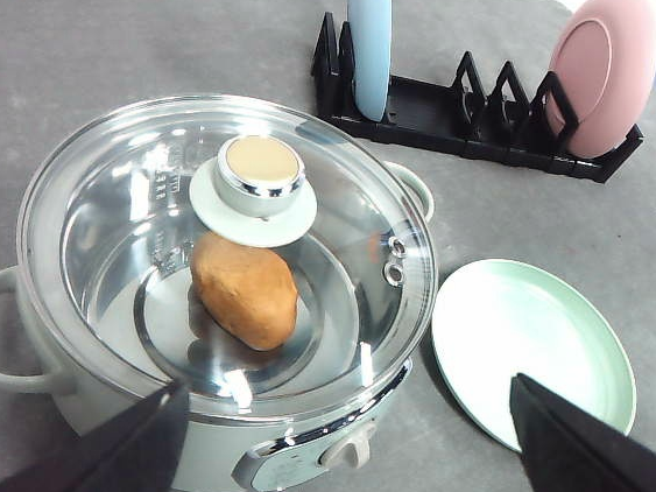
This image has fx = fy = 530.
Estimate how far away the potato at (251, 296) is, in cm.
35.7
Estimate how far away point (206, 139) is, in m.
0.38
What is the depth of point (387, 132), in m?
0.63
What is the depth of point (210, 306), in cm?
36.1
